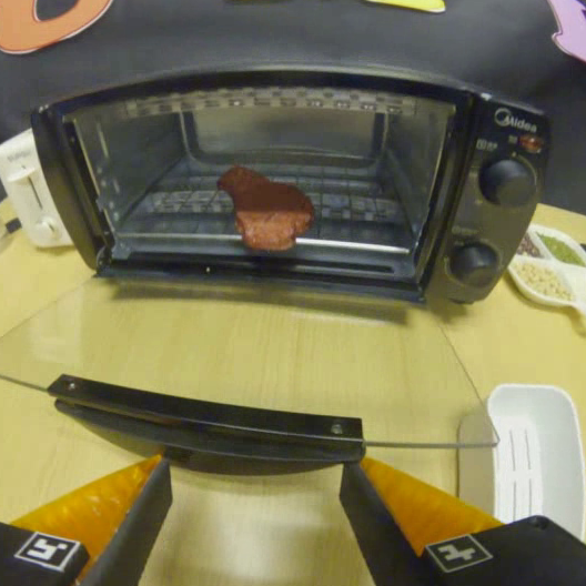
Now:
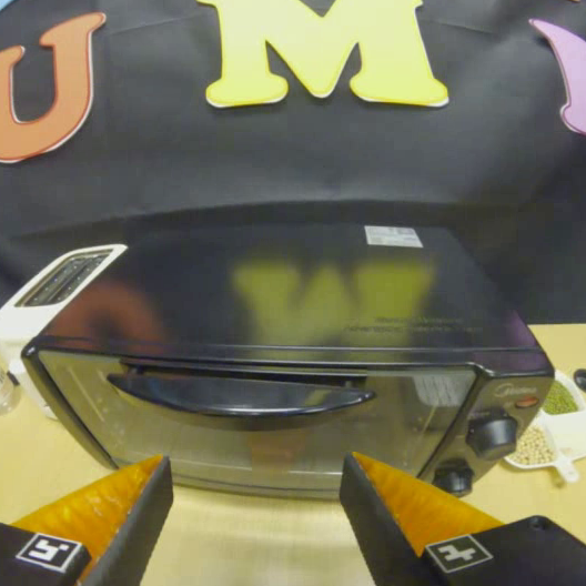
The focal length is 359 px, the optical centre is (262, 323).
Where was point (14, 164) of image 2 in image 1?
[29, 54]
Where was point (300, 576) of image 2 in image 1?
[305, 383]
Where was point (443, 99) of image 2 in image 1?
[440, 7]
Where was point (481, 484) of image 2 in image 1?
[498, 310]
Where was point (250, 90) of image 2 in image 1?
out of view
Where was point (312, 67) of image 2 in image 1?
out of view
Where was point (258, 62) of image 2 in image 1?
out of view
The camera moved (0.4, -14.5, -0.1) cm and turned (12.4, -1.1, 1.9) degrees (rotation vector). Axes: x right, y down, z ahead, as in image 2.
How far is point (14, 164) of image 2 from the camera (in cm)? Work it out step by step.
Match in image 1: (29, 54)
Lens distortion: too large to triangulate
Depth ~ 46.0 cm
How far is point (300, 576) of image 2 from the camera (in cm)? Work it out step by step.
Match in image 1: (305, 383)
Lens distortion: too large to triangulate
Depth ~ 22.0 cm
